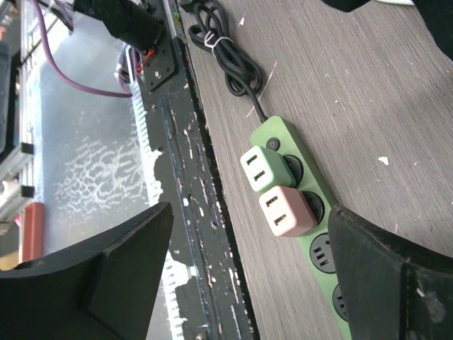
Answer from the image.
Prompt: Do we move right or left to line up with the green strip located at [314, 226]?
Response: It's right for the green strip located at [314, 226].

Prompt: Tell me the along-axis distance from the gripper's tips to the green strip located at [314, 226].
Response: Roughly 6.0 cm ahead of the tips.

